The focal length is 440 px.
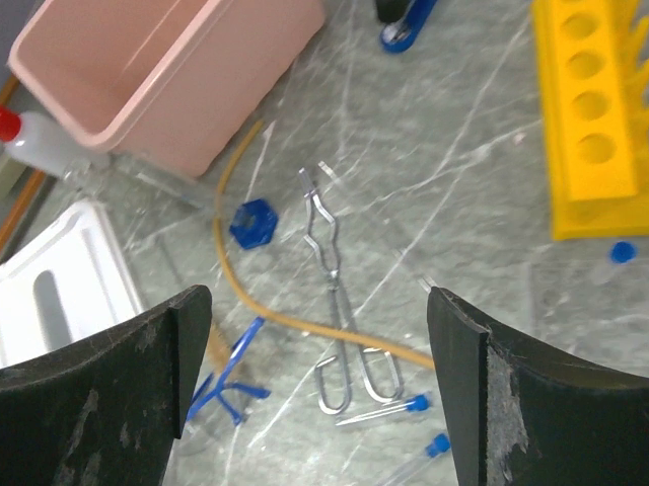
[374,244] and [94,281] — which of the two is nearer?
[374,244]

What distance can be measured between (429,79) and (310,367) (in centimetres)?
30.7

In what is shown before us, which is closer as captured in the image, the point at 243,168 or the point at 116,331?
the point at 116,331

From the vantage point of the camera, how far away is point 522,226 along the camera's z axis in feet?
1.223

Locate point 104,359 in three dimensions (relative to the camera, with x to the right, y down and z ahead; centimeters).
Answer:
(-4.2, 2.2, 8.5)

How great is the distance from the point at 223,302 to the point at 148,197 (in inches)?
6.98

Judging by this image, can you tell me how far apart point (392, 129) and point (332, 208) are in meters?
0.100

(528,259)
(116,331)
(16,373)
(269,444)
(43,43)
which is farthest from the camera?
(43,43)

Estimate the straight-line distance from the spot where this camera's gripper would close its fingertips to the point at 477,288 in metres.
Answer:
0.263

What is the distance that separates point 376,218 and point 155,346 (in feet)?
1.101

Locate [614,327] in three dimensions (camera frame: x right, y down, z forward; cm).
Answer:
(22.3, 6.5, 33.0)

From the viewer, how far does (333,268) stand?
1.405ft

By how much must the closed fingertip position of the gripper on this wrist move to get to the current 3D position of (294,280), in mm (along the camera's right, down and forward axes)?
(-28, 20, 291)

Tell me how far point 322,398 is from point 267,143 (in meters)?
0.278

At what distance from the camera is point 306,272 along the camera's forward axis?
0.438 metres

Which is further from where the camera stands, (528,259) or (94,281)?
(94,281)

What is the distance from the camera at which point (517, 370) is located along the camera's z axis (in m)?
0.075

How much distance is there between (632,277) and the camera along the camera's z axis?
0.333 meters

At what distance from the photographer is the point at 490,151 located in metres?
0.399

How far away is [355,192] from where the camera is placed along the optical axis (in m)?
0.440

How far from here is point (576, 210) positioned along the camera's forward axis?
0.343 meters

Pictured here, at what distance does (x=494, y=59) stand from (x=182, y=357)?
416 mm

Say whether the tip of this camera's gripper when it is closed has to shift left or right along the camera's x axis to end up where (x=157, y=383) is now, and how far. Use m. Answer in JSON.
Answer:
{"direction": "left", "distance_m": 0.038}

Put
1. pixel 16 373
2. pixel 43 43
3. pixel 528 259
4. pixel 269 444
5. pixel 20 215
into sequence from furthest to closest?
pixel 20 215 > pixel 43 43 > pixel 269 444 > pixel 528 259 > pixel 16 373

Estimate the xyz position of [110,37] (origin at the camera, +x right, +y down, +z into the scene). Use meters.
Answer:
(-0.251, -0.240, 0.515)

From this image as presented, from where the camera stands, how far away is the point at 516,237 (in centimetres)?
37.3

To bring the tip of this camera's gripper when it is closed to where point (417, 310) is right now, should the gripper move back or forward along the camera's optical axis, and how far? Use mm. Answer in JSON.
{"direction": "forward", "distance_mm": 240}
